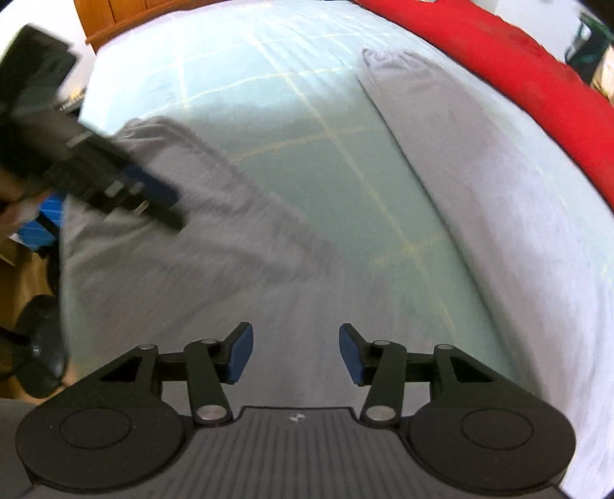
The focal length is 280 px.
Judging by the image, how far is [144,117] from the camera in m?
0.330

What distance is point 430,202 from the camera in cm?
25.0

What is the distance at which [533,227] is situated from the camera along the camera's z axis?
0.231 metres

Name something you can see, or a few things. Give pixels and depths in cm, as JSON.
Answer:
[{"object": "bed", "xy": [307, 161], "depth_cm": 27.6}]

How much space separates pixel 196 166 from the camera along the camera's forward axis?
0.269 metres

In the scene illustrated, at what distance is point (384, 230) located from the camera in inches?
9.31

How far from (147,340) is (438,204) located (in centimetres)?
28.2

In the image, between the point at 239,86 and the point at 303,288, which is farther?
the point at 239,86

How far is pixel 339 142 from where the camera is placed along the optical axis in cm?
28.7

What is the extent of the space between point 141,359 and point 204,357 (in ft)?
0.074

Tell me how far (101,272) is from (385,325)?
24.4cm

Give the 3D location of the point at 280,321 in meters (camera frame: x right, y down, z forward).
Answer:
(-0.011, 0.043, 0.203)

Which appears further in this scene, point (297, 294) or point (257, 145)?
point (257, 145)

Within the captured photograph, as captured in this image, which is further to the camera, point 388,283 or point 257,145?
point 257,145

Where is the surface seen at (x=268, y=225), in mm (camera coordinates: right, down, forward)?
(-24, -32, 239)

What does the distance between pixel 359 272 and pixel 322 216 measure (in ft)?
0.204

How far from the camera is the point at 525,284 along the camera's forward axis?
0.202m

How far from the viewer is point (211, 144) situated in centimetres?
29.1
